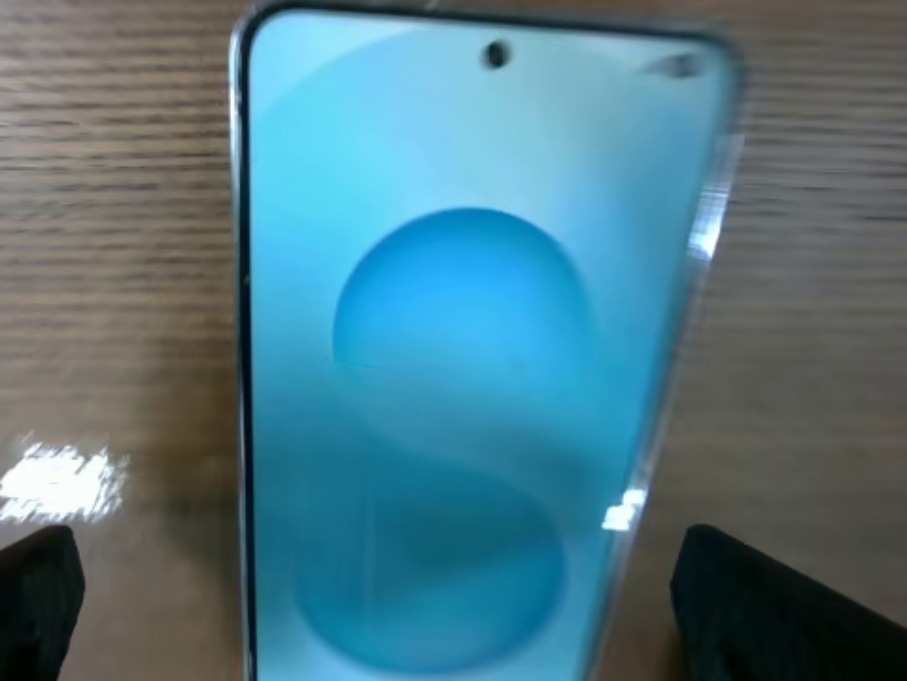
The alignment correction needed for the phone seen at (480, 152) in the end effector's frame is 1.5 centimetres right and 5.8 centimetres up.
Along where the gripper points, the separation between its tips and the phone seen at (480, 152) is 2.0 centimetres.
